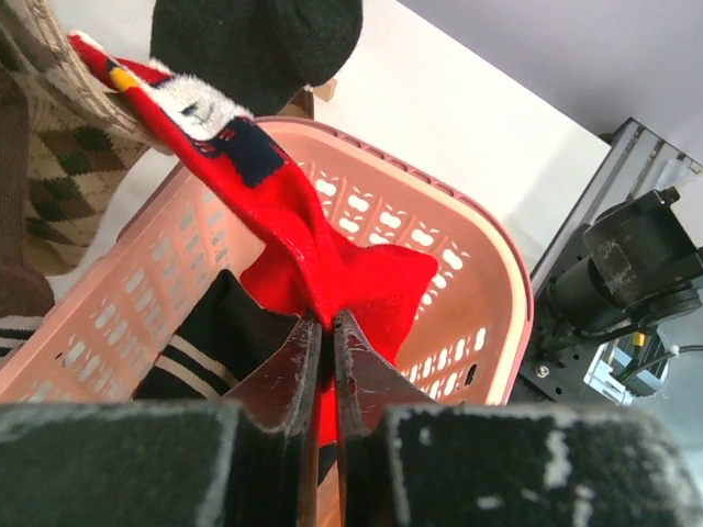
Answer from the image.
the basket at pixel (480, 254) observed depth (metres): 0.267
estimated depth of the red sock at pixel (304, 231) (metres): 0.129
depth at the black striped sock at pixel (194, 357) (metres): 0.320
Euclidean distance the black striped sock at pixel (194, 357) to the basket at pixel (480, 254) (metres): 0.200
distance between point (113, 293) and the red sock at pixel (304, 231) (metres): 0.142
